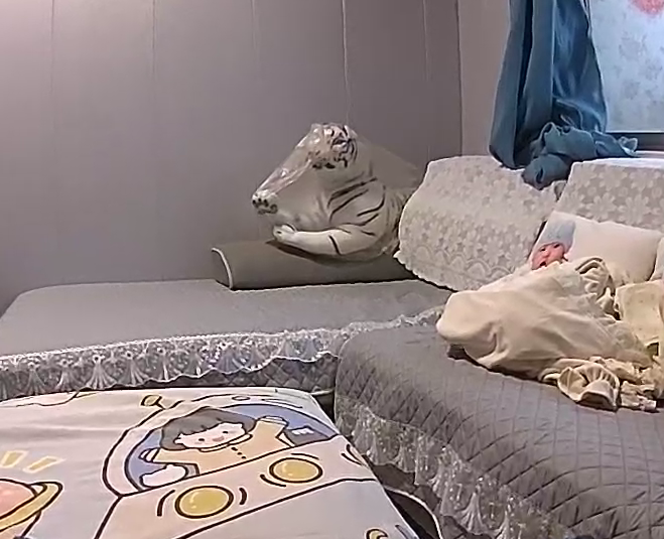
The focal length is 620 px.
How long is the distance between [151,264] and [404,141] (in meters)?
1.196

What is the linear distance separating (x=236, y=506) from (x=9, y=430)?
286 millimetres

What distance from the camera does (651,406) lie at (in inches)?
38.48

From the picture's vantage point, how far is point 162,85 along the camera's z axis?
226.2cm

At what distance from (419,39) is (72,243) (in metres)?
1.712

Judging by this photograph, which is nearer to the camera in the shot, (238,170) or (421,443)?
(421,443)

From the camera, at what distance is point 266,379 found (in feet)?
4.873

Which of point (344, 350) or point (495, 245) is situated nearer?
point (344, 350)

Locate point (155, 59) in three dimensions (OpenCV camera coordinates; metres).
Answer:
(-0.663, -0.827, 2.237)

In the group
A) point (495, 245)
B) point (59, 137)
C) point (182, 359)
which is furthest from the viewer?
point (59, 137)

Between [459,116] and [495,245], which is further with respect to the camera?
[459,116]

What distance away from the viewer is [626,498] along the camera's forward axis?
707 mm

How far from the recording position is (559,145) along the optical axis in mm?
1829

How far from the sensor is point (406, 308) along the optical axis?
1827mm

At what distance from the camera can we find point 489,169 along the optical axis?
2137mm

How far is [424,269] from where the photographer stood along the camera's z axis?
2.293m

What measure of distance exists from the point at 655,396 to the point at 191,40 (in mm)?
2036

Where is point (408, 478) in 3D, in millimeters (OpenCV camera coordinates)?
(160, 423, 1212)

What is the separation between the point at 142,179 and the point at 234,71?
1.842 feet

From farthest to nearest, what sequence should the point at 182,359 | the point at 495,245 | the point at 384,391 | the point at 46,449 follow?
the point at 495,245 → the point at 182,359 → the point at 384,391 → the point at 46,449

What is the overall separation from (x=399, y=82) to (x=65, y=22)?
1405mm

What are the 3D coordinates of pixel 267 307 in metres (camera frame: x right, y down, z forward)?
(-0.191, 0.113, 1.835)

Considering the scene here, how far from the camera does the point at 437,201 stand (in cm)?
230.1
